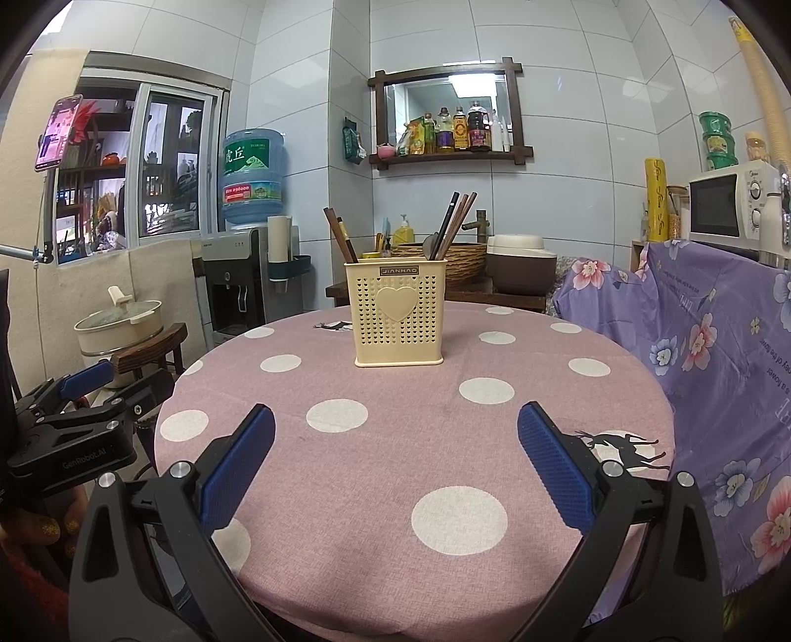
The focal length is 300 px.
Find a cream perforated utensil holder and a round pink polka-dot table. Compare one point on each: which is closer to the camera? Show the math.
Cream perforated utensil holder: pixel (399, 311), depth ~ 43.0 cm
Round pink polka-dot table: pixel (376, 474), depth ~ 23.9 cm
Comparison: 23.9 < 43.0
Closer: round pink polka-dot table
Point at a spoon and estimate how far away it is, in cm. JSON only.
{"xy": [431, 244], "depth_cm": 44.4}
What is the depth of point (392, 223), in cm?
146.9
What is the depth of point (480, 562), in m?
0.15
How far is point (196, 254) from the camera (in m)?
1.05
